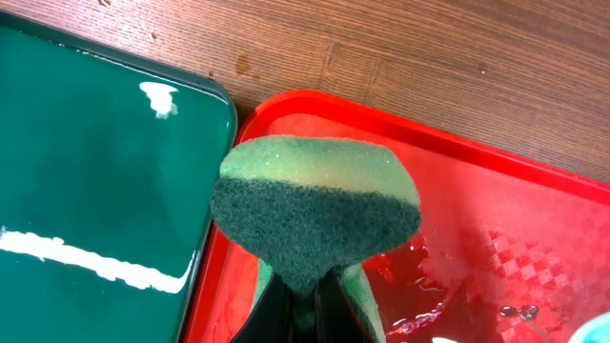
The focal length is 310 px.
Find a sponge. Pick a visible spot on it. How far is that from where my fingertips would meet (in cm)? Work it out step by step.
Where the fingertips would meet: pixel (303, 281), depth ≈ 9.5 cm
Sponge: pixel (315, 204), depth ≈ 7.3 cm
Ahead = object depth − fingertip depth = 7.3 − 9.5 = -2.2 cm
Right of the fingertips ≈ 0.3 cm
Down from the fingertips ≈ -2.6 cm
Total distance = √(ahead² + right² + down²) = √((-2.2)² + 0.3² + (-2.6)²) = 3.4 cm
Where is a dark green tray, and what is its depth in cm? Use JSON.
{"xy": [111, 161], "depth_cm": 21.6}
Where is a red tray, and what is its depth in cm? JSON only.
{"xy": [509, 249], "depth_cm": 25.9}
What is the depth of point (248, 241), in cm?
7.7
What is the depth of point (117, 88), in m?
0.207
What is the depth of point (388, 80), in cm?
22.6
